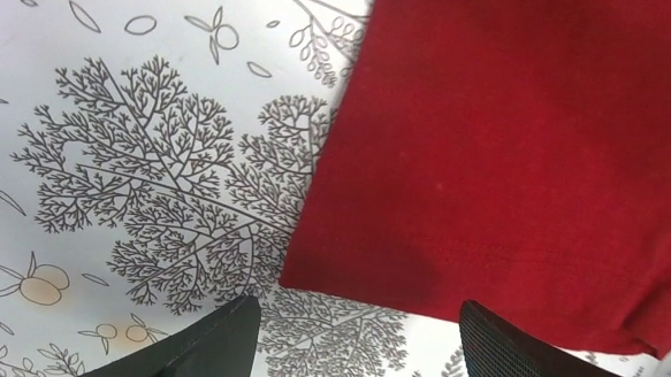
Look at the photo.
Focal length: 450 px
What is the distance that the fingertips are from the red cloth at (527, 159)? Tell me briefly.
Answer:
Something like 0.075 m.
